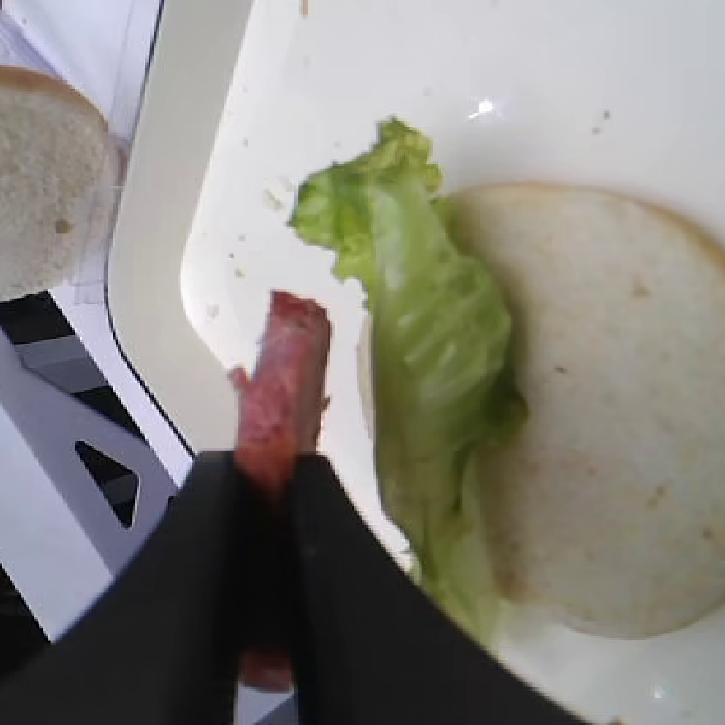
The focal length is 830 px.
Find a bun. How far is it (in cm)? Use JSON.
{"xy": [628, 416], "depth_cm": 14.9}
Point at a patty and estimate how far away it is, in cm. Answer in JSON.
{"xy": [282, 383], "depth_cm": 11.5}
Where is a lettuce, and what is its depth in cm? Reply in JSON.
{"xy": [428, 366], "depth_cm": 14.9}
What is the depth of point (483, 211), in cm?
17.0
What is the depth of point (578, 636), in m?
0.178
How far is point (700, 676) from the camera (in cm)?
15.8
